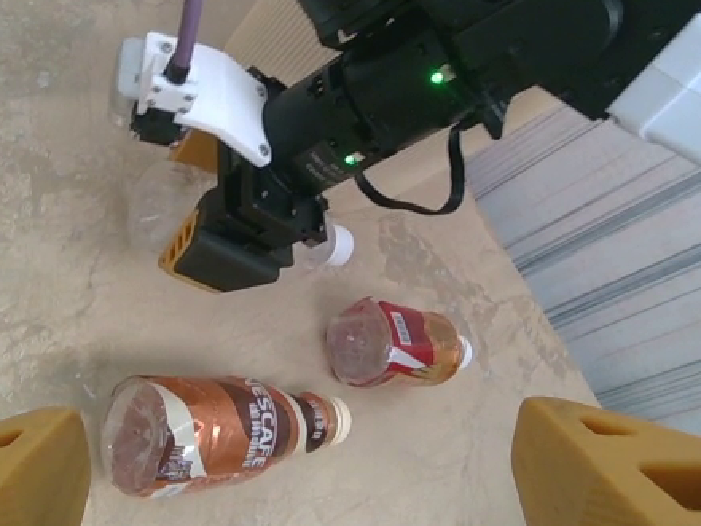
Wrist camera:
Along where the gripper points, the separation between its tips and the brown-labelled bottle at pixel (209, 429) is 6.0 in.
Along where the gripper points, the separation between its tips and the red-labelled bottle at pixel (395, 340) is 10.8 in.
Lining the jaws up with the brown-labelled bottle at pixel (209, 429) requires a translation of 1.6 in left and 6.3 in down.
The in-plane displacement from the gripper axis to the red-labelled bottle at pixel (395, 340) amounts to 2.8 in right and 8.0 in down.
